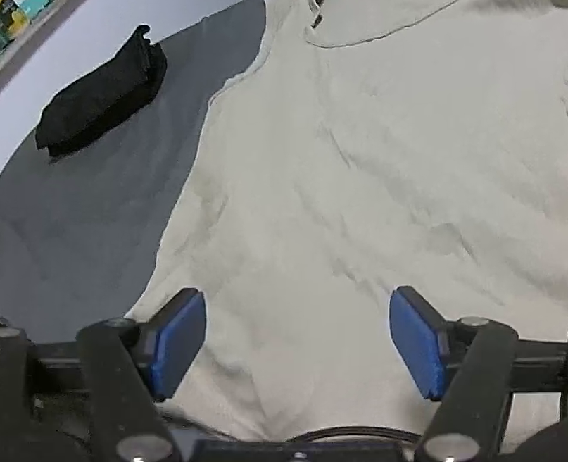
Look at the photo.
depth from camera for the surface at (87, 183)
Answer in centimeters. 55.8 centimeters
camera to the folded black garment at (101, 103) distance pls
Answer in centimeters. 61.8 centimeters
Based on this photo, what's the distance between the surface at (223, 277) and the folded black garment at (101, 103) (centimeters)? 40.6 centimeters
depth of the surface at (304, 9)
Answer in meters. 0.497 meters
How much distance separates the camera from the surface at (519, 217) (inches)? 9.1 inches
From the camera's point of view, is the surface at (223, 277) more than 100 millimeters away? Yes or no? Yes
